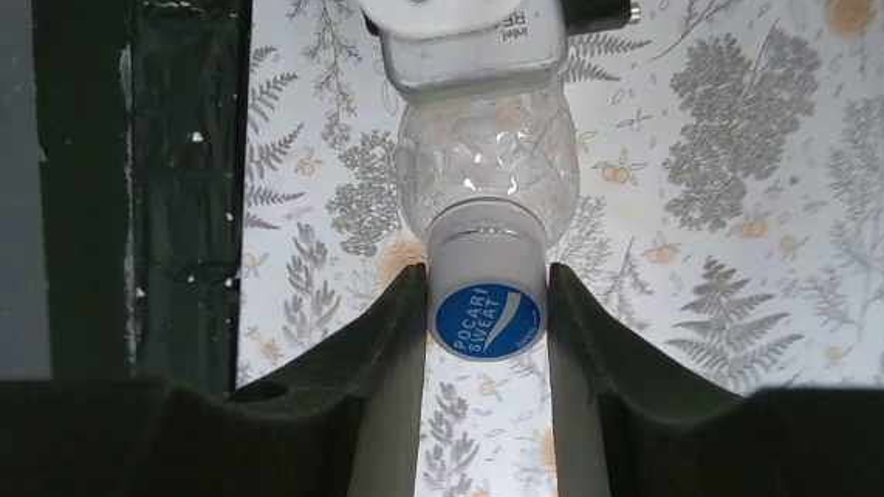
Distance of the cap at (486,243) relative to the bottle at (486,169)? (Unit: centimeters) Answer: approx. 2.4cm
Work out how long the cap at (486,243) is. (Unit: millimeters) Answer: approx. 38mm
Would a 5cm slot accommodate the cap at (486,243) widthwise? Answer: yes
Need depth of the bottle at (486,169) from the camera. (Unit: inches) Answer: approx. 6.0in
